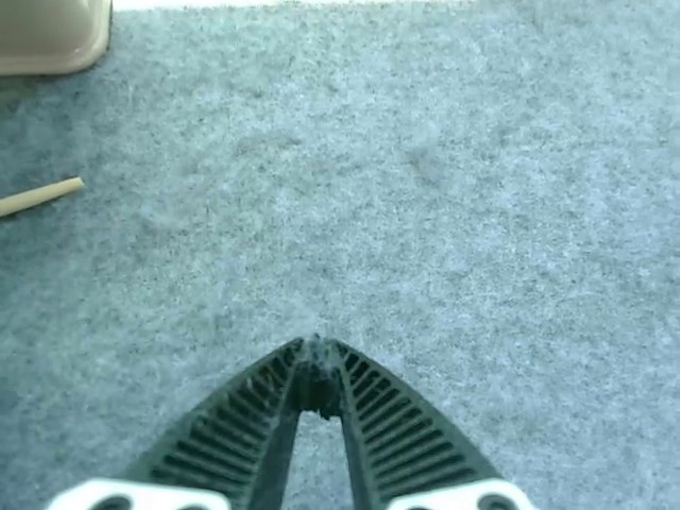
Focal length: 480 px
Looking at the spot at (638, 90) and the spot at (193, 172), the camera sits closer to the spot at (193, 172).
Behind the spot at (409, 424), at a greater camera distance, sits the spot at (295, 198), by 91 mm.
From the spot at (527, 34) to the spot at (56, 373) it is 246 mm.
